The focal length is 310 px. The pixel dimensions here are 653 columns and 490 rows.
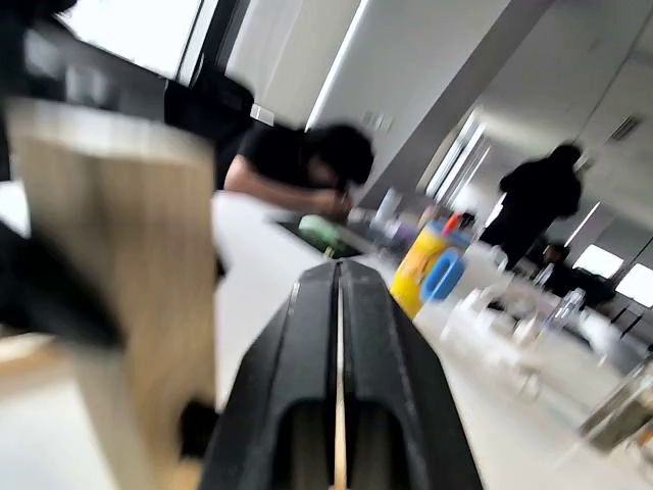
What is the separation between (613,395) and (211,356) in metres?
0.608

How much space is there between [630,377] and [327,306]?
0.620 m

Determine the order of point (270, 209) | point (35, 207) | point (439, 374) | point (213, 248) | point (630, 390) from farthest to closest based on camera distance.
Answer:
point (270, 209)
point (630, 390)
point (213, 248)
point (35, 207)
point (439, 374)

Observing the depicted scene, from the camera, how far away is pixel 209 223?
0.111 m

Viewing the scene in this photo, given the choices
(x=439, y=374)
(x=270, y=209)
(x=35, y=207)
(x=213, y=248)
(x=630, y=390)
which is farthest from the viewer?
(x=270, y=209)

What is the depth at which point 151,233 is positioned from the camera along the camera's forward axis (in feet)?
0.302

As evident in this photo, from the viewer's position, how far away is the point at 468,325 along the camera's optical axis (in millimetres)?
659

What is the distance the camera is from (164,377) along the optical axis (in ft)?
0.371

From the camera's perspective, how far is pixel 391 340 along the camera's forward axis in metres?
0.065

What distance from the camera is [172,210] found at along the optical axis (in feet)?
0.315

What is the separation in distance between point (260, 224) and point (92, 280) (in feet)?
2.130

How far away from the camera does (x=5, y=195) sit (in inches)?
15.33

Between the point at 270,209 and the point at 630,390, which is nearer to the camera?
the point at 630,390

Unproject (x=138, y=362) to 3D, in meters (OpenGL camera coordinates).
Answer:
(-0.064, -0.034, -0.103)

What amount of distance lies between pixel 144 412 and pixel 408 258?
0.482m

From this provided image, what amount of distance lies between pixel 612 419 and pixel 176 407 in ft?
2.048

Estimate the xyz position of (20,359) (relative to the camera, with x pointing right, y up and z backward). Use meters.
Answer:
(-0.222, -0.071, -0.219)

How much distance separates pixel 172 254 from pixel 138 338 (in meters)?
0.029

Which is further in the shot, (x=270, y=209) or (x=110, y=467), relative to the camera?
(x=270, y=209)

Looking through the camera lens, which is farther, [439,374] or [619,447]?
[619,447]

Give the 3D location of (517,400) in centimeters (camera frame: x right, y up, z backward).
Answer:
(28.7, -21.4, -47.6)

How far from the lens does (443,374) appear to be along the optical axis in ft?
0.208

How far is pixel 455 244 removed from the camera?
1.649 ft
